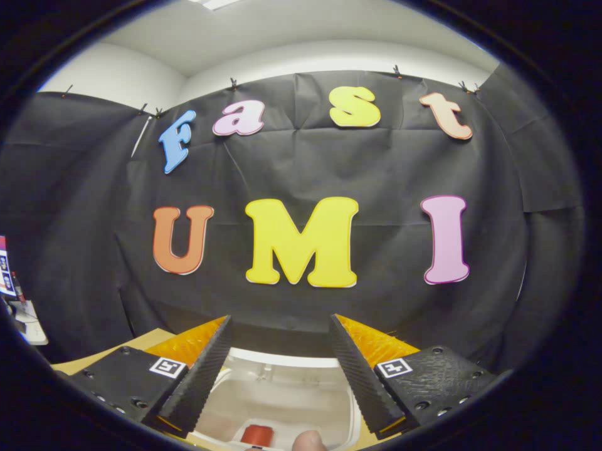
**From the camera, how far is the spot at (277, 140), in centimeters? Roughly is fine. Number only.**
66

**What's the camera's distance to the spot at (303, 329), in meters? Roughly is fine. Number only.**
0.56

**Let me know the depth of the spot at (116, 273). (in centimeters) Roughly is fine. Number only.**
63

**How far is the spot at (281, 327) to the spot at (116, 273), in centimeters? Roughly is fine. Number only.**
85

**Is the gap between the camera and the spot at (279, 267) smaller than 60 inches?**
Yes.

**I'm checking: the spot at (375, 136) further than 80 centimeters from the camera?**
No.

